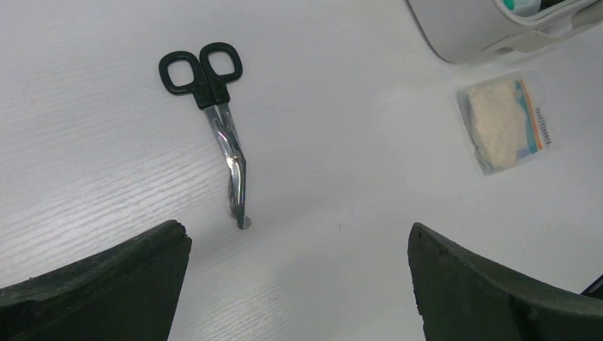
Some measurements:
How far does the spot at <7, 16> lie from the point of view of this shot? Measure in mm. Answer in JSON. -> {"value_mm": 257}
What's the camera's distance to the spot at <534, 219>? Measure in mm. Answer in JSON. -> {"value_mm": 387}
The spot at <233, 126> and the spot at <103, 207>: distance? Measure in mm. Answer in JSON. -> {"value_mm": 110}
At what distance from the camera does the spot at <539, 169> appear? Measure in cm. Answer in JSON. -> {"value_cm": 40.0}
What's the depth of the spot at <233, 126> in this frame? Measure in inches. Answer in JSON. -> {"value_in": 11.6}
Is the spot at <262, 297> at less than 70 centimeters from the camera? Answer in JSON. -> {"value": true}
